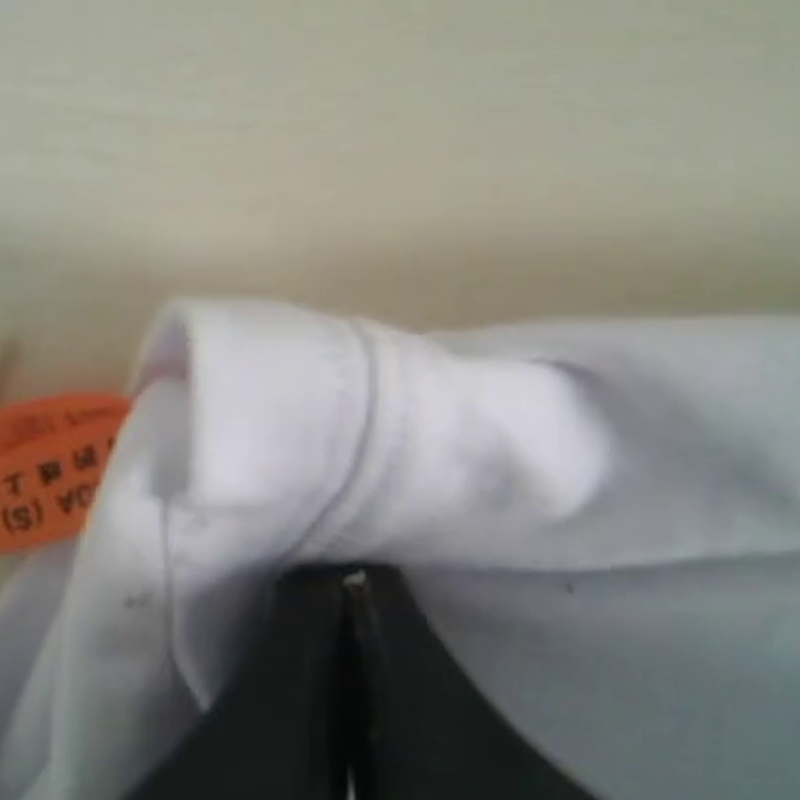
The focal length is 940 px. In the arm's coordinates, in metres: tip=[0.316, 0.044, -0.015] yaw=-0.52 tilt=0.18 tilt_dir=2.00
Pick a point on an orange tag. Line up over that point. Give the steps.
Orange tag: pixel (29, 475)
Going straight down, the gripper lands at: (350, 610)
Offset right in the image: about -0.037 m
Offset up in the image: about 0.021 m
Image right, in the arm's axes = (cos(yaw), sin(yaw)) = (cos(-0.52), sin(-0.52)) = (0.868, -0.497)
Image up, in the arm's axes = (-sin(yaw), cos(yaw)) = (0.497, 0.868)
Move = offset right * image right + offset up * image up = -0.037 * (0.868, -0.497) + 0.021 * (0.497, 0.868) = (-0.022, 0.037) m
New position = tip + move = (0.316, 0.044) + (-0.022, 0.037) = (0.294, 0.081) m
Distance to move = sqrt((-0.022)^2 + 0.037^2) = 0.043 m
Lined up already (within 0.02 m)? 0.043 >= 0.02, so no
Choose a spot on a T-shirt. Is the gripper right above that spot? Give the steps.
T-shirt: pixel (450, 446)
Going straight down, the gripper lands at: (350, 610)
Offset right in the image: about 0.012 m
Offset up in the image: about 0.027 m
Image right, in the arm's axes = (cos(yaw), sin(yaw)) = (cos(-0.52), sin(-0.52)) = (0.868, -0.497)
Image up, in the arm's axes = (-sin(yaw), cos(yaw)) = (0.497, 0.868)
Move = offset right * image right + offset up * image up = 0.012 * (0.868, -0.497) + 0.027 * (0.497, 0.868) = (0.024, 0.017) m
New position = tip + move = (0.316, 0.044) + (0.024, 0.017) = (0.340, 0.061) m
Distance to move = sqrt(0.024^2 + 0.017^2) = 0.029 m
Lined up (within 0.02 m)? 0.029 >= 0.02, so no
